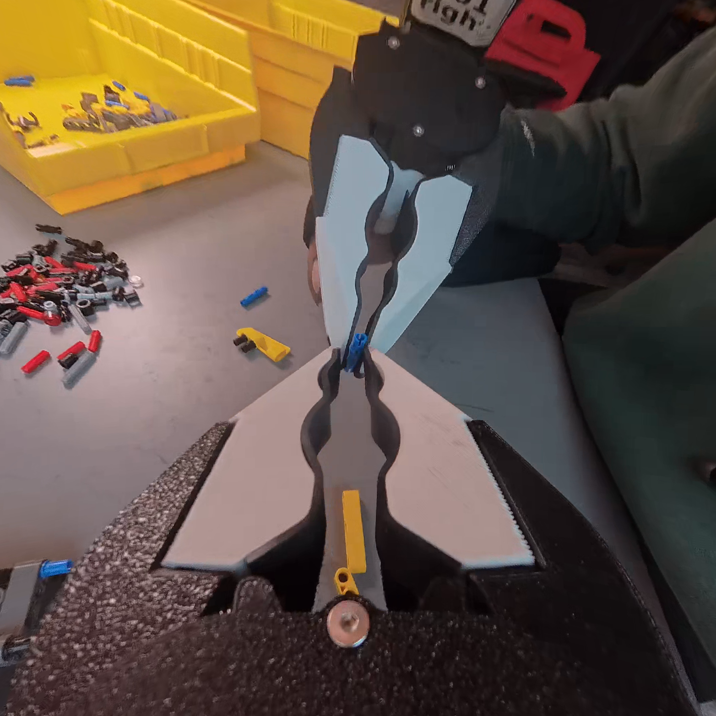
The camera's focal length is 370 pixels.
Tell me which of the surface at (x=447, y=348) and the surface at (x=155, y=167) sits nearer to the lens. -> the surface at (x=447, y=348)
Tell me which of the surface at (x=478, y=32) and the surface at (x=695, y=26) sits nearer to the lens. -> the surface at (x=478, y=32)
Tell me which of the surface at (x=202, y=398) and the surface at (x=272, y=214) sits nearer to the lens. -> the surface at (x=202, y=398)
